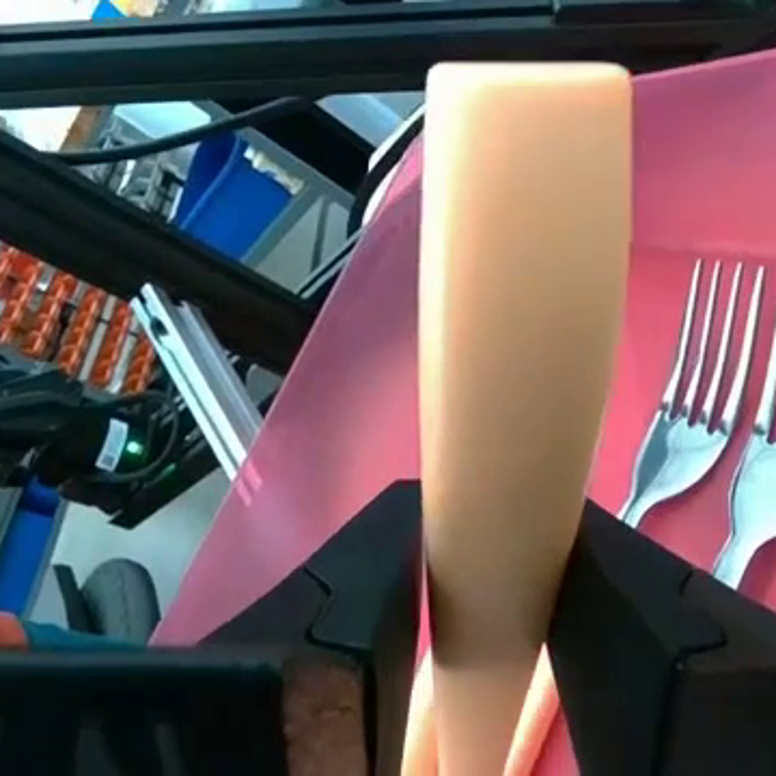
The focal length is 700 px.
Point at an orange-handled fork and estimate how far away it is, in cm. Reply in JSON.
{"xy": [527, 324], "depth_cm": 6.8}
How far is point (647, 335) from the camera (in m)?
0.213
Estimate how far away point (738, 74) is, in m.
0.135
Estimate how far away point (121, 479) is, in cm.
49.1
